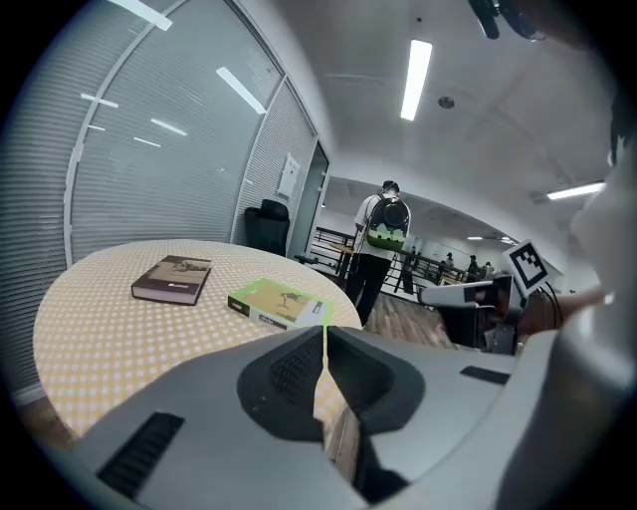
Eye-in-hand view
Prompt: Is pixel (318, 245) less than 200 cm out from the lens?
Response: no

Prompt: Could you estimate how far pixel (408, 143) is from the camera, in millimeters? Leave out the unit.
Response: 2307

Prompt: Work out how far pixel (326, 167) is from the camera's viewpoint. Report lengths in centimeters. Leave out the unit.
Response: 274

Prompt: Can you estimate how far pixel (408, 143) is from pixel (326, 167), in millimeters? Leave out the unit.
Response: 1725

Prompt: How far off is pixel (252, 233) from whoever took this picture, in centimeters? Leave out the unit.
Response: 123

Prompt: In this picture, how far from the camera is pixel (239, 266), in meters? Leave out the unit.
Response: 0.57

